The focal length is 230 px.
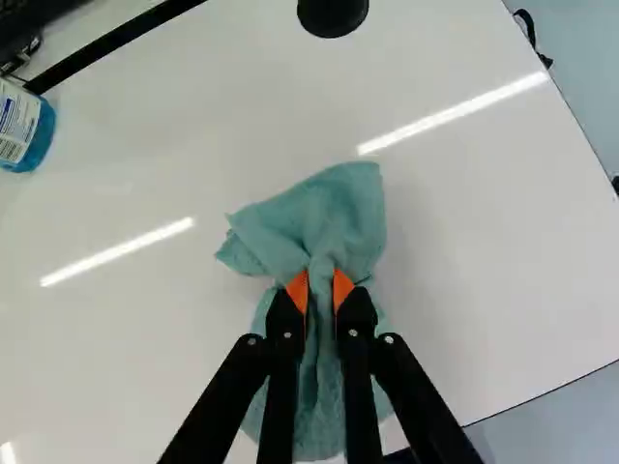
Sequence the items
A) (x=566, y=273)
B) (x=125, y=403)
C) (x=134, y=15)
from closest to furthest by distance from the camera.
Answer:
(x=566, y=273) → (x=125, y=403) → (x=134, y=15)

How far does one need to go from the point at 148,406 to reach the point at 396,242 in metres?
0.342

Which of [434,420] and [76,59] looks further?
[76,59]

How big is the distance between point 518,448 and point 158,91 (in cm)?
152.6

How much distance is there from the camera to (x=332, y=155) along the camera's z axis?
0.268 m

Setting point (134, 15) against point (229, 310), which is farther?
point (134, 15)

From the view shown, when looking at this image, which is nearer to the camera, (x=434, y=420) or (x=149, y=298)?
(x=434, y=420)

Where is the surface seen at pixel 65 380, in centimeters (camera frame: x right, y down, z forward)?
(-31.7, 17.6, 27.7)

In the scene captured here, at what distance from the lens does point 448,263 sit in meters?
0.245

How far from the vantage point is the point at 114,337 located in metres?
0.275

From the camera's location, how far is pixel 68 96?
312 mm

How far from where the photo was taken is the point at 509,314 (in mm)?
235

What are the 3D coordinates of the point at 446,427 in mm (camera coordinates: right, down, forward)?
(47, 69, 83)

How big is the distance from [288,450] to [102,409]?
341 mm

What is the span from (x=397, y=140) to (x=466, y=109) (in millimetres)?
84

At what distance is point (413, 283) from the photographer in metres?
0.247

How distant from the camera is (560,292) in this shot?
0.759ft

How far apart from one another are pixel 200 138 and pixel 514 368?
0.436 m

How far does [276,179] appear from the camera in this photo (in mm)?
272

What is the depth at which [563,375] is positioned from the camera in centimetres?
22.5

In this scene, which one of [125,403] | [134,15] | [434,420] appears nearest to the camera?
[434,420]

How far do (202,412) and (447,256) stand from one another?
247 mm

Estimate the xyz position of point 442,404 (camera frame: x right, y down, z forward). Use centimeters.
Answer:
(5.0, 6.6, 9.1)
